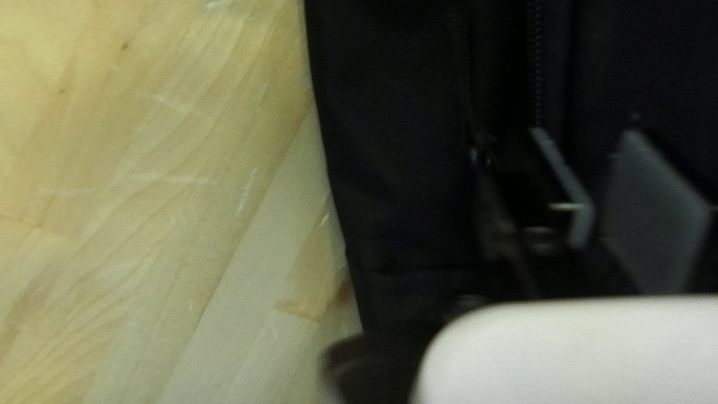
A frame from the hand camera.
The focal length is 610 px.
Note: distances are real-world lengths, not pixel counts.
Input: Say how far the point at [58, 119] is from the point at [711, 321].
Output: About 18.3 centimeters apart.
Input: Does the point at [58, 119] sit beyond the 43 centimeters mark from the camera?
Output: No
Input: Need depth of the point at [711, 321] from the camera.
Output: Around 8.8 centimeters.
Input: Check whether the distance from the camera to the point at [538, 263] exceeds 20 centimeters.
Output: No
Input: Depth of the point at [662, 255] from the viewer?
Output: Maybe 14.0 centimeters.
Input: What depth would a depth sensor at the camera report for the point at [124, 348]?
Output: About 22.6 centimeters.
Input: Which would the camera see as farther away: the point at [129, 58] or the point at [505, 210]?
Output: Probably the point at [129, 58].
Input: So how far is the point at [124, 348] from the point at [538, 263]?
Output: Close to 16.8 centimeters.
